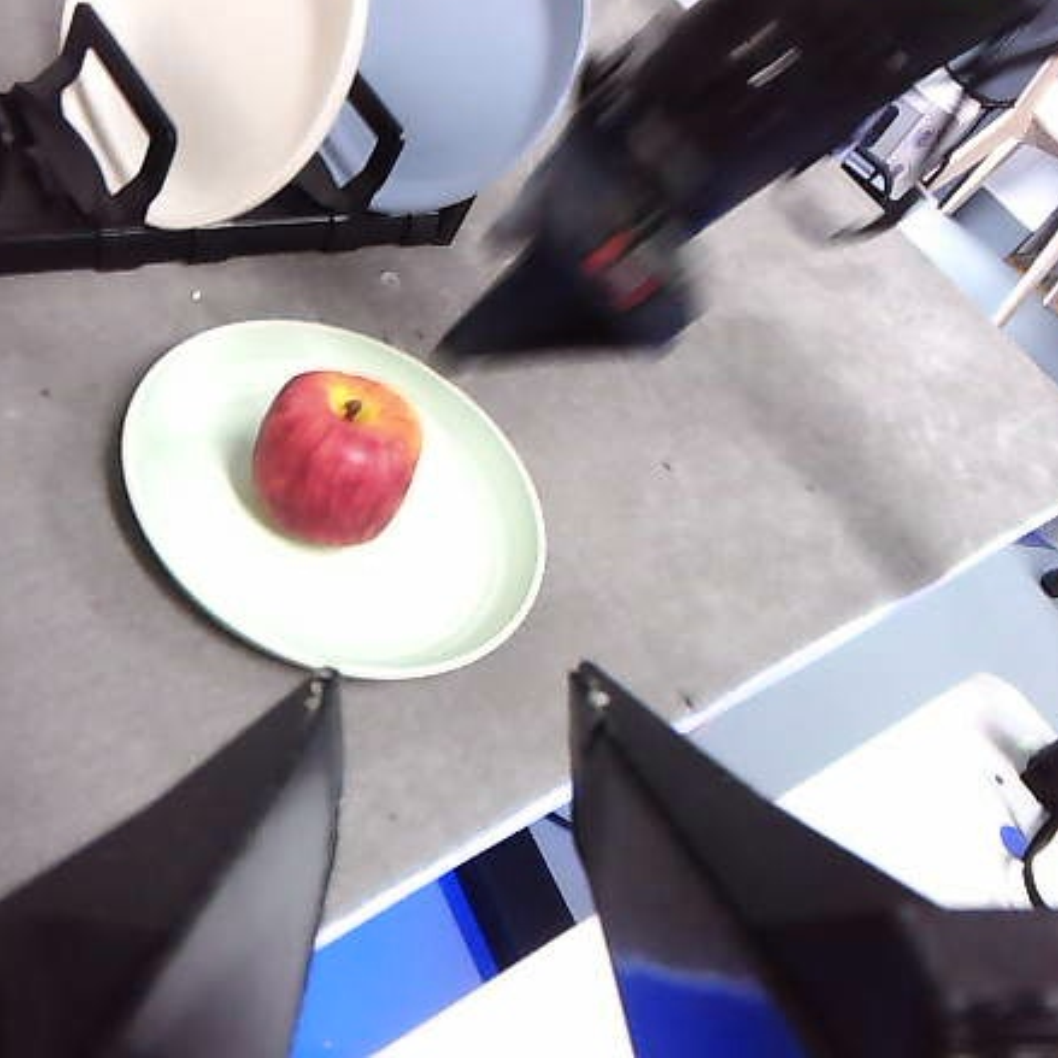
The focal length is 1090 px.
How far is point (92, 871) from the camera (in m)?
0.084
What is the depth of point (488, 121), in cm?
62.0
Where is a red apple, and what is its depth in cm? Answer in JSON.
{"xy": [336, 456], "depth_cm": 44.1}
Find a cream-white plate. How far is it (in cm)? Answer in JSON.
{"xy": [208, 46], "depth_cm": 55.3}
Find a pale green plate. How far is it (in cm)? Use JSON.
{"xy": [451, 574], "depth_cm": 50.7}
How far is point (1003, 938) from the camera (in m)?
0.055
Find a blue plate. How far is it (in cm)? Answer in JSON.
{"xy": [475, 37], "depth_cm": 63.3}
